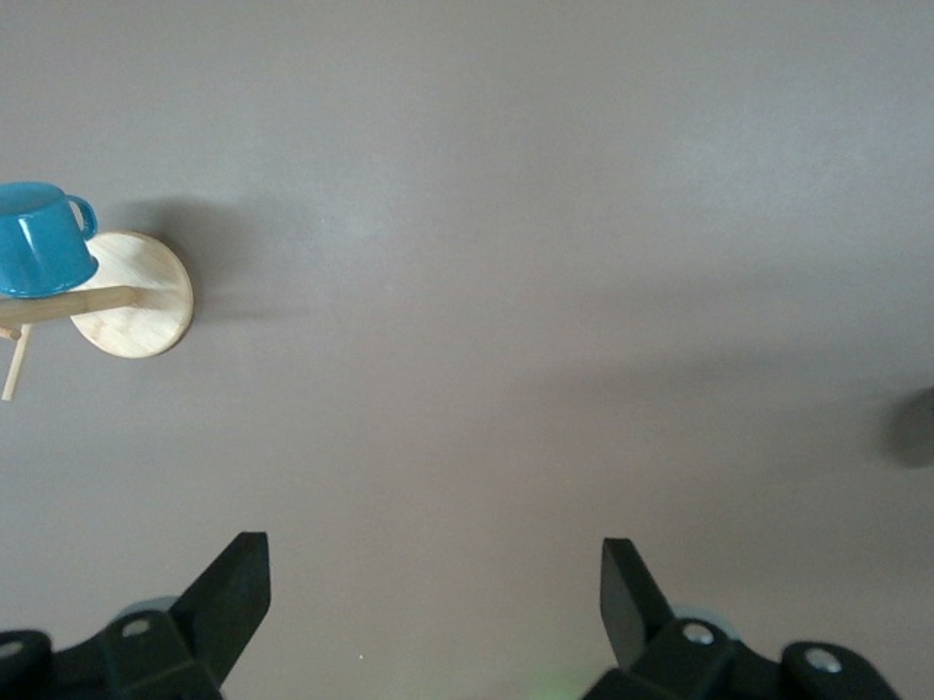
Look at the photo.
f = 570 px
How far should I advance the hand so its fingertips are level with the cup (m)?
0.289
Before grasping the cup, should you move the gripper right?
no
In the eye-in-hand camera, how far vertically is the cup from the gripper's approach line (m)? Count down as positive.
-0.112
